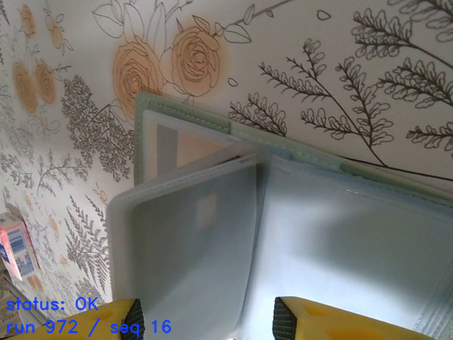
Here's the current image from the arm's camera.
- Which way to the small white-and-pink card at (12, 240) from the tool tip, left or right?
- Left
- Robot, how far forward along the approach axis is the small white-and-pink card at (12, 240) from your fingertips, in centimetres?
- 24.3 centimetres
